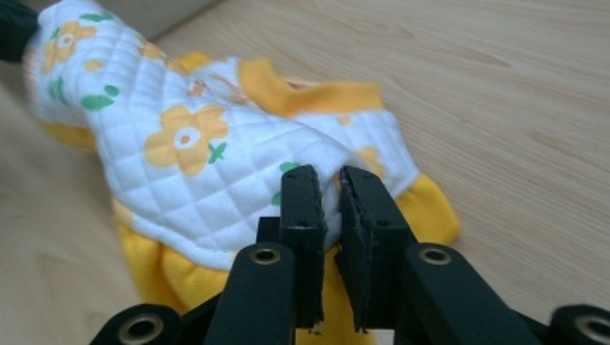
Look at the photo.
(1) Camera distance of the spot at 467,275, in m? Digits only.
Solution: 0.065
(2) Judging from the image, how far is the spot at 407,130 from the spot at 467,275, in m? Digits only.
Solution: 0.169
(3) For this image, determine the depth of the spot at 26,200. (Unit: m) Digits only.
Solution: 0.232
